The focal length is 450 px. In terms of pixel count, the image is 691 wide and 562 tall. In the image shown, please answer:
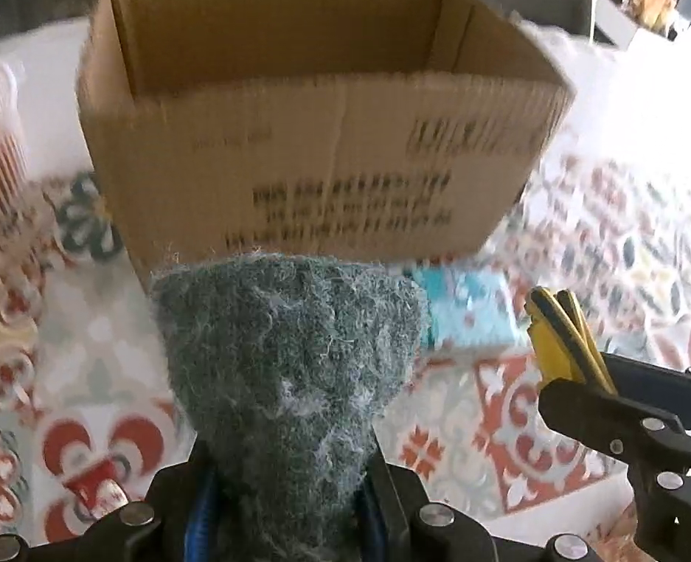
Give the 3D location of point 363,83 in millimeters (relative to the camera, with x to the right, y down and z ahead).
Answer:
(9, -76, 163)

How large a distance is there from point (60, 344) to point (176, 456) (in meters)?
0.11

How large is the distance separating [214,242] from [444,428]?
0.554ft

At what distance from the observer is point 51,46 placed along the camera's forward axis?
1.313 feet

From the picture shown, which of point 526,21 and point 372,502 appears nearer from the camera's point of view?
point 372,502

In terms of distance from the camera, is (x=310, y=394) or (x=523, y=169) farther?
(x=523, y=169)

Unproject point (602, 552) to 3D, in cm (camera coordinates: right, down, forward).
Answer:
(16.8, 16.1, 21.2)

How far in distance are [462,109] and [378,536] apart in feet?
0.57

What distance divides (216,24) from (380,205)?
0.524 feet

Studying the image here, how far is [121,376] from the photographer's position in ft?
0.78

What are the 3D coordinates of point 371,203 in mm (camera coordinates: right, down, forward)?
(14, -40, 233)

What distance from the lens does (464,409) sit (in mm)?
265

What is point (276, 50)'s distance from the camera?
0.925 ft

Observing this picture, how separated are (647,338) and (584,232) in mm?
107

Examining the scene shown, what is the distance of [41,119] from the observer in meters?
0.34

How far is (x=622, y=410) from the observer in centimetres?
11.7

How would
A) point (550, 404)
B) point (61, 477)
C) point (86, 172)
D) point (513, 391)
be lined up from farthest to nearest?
point (86, 172) > point (513, 391) > point (61, 477) > point (550, 404)

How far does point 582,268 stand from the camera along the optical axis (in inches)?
13.38

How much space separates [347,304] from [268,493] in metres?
0.04

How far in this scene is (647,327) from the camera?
0.33 metres

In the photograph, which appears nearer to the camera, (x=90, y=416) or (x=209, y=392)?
(x=209, y=392)

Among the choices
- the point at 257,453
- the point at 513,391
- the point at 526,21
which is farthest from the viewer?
the point at 526,21

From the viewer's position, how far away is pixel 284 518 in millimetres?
78
